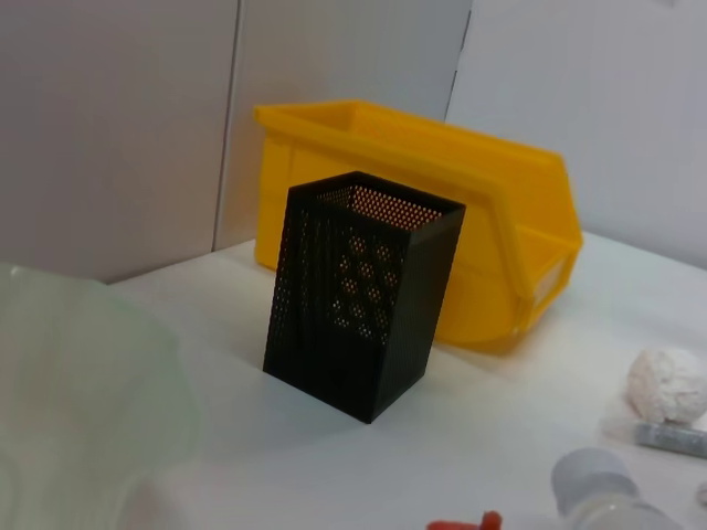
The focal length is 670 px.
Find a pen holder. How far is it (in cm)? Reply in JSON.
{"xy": [359, 294], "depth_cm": 33.2}
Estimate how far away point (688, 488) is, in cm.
34.8
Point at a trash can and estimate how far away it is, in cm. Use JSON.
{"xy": [485, 243], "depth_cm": 40.7}
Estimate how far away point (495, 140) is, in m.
0.518
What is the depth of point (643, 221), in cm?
76.5
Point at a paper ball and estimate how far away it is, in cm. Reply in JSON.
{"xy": [667, 383], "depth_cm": 38.6}
